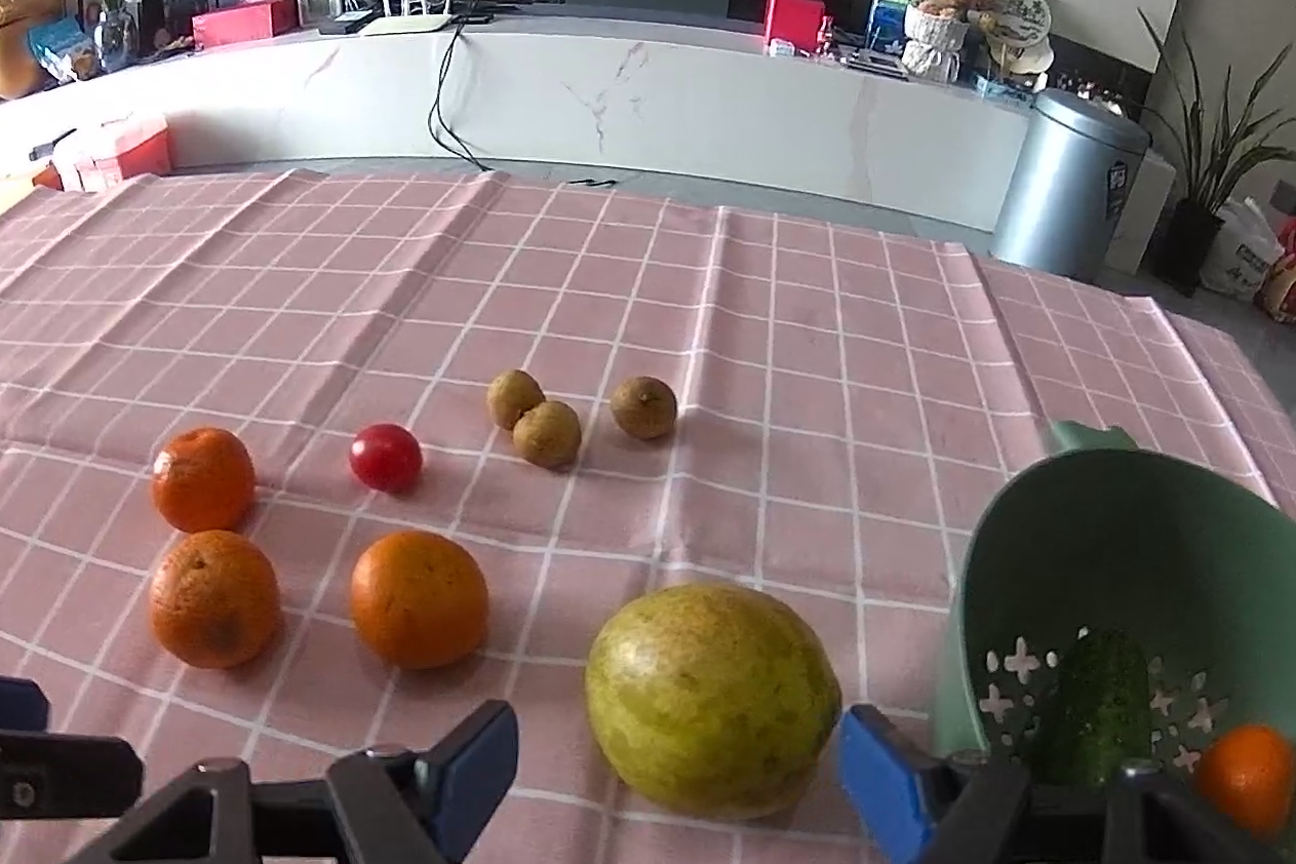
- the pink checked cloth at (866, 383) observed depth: 38.1 centimeters.
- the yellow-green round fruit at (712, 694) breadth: 6.7 centimeters.
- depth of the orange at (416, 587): 22.3 centimeters.
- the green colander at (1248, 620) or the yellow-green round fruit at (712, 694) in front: The yellow-green round fruit.
